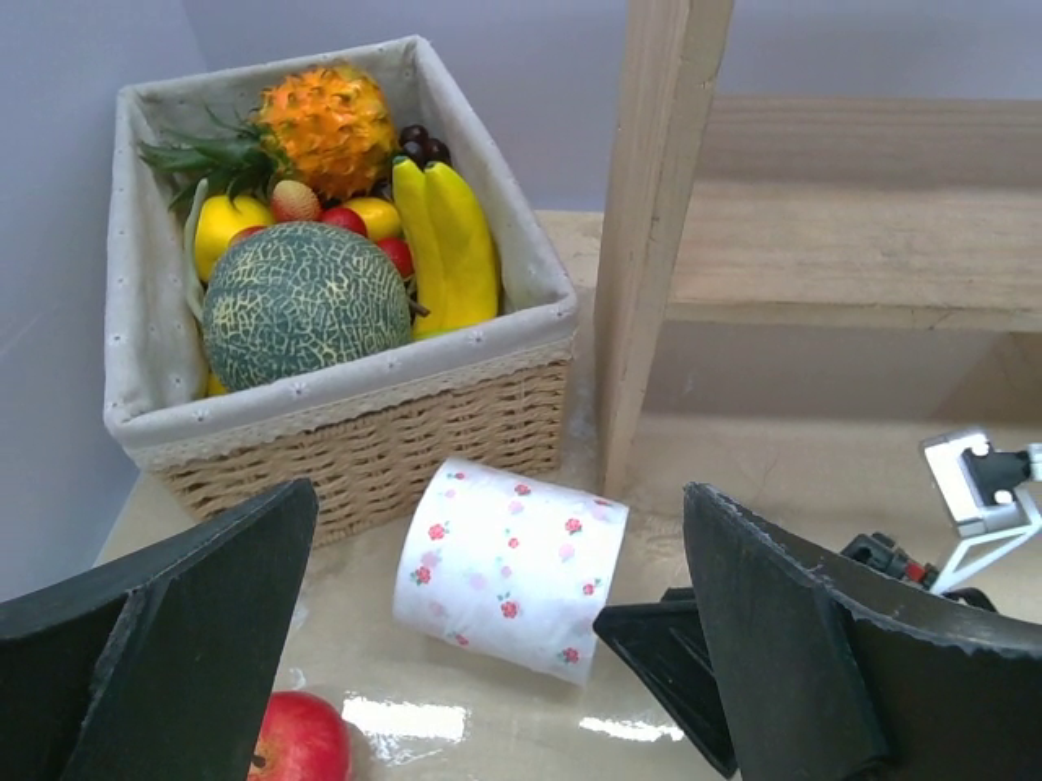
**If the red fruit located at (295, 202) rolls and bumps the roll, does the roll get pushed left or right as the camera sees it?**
right

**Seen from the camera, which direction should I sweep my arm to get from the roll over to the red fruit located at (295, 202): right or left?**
left

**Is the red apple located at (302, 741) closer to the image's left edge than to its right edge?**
yes

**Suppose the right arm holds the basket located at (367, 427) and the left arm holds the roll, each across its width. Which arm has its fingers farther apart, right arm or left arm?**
right arm

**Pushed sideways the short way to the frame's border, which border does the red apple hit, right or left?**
left

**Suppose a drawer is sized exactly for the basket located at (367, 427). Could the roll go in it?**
yes

